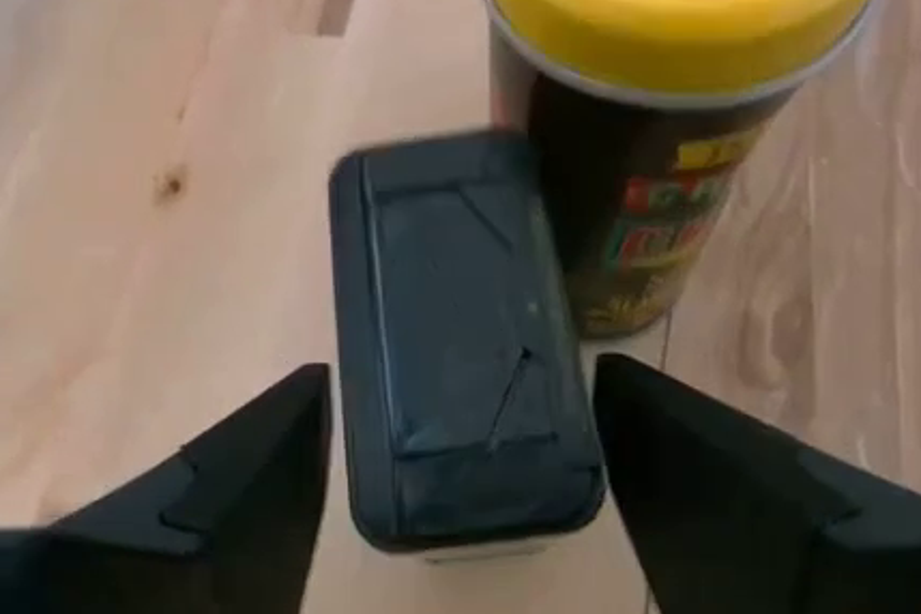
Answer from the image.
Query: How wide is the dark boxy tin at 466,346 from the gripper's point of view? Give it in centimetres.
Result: Approximately 3.2 cm.
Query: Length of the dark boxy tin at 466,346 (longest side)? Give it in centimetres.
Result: Approximately 5.7 cm.
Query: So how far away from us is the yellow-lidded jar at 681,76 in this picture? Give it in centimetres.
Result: Approximately 8.0 cm.
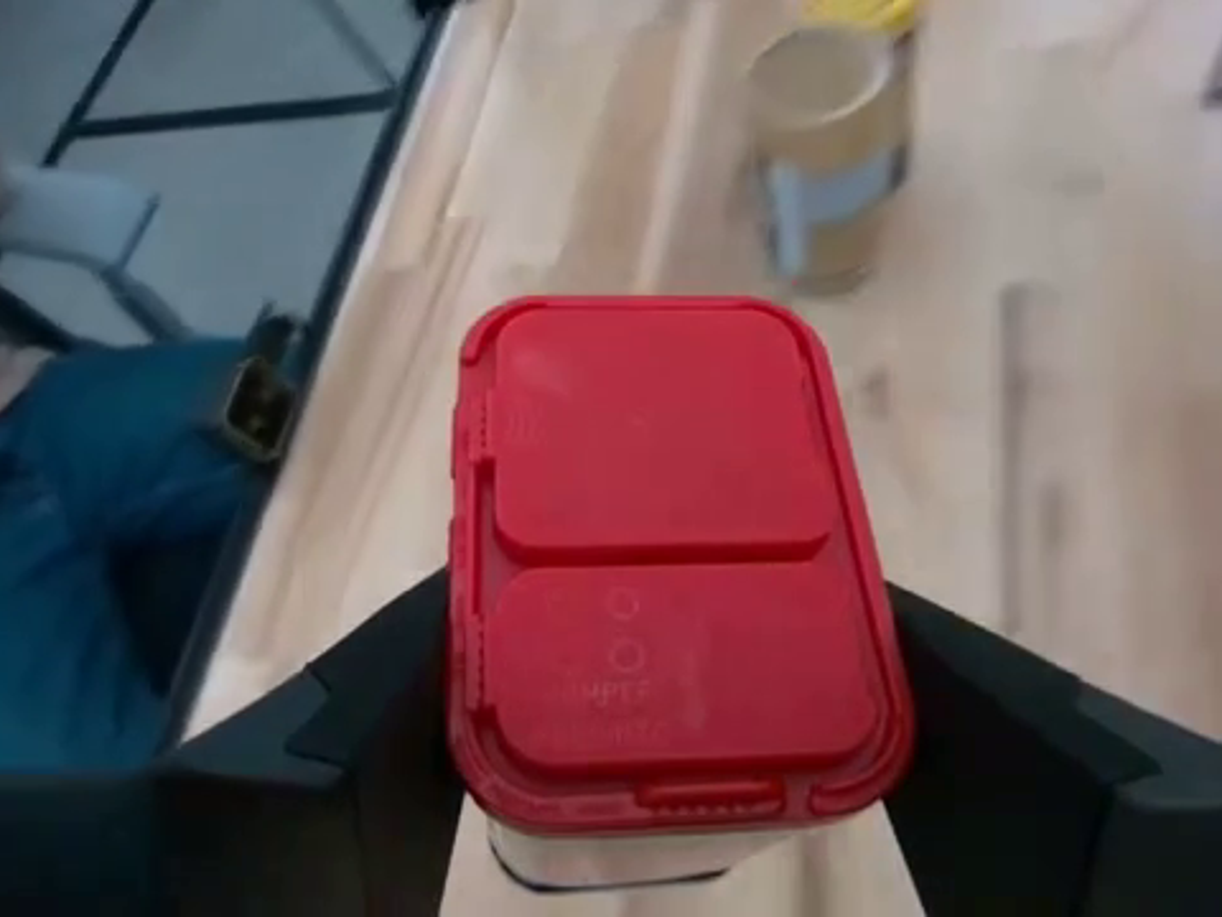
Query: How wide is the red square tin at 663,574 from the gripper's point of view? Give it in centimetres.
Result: Approximately 4.6 cm.
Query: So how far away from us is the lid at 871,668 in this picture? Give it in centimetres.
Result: Approximately 8.4 cm.
